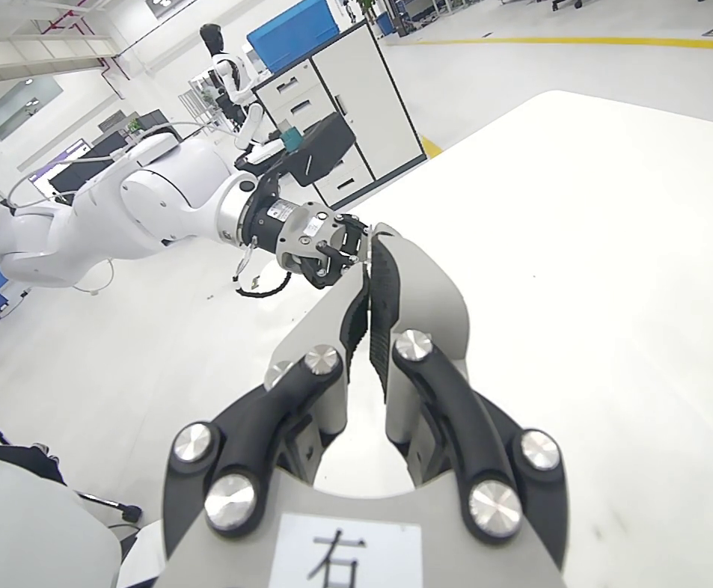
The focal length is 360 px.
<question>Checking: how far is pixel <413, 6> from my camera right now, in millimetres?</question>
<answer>5249</answer>
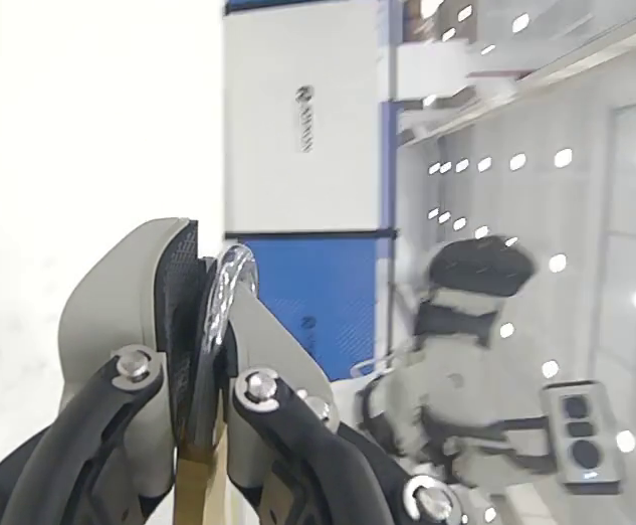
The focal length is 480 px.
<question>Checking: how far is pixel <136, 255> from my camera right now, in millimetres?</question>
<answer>112</answer>
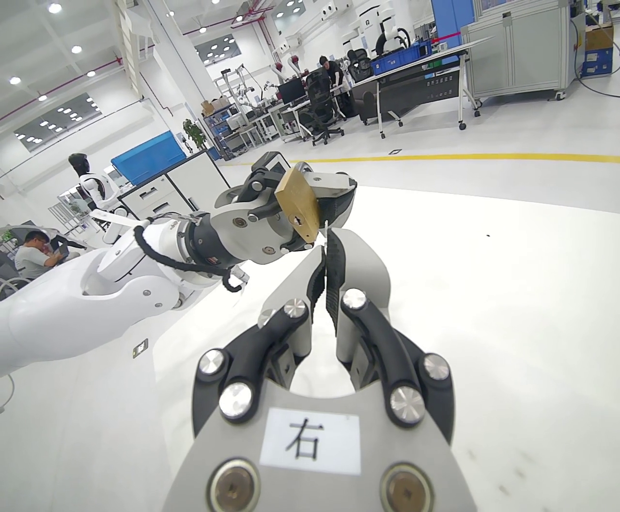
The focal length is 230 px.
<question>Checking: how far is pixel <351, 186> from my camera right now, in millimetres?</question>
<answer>170</answer>
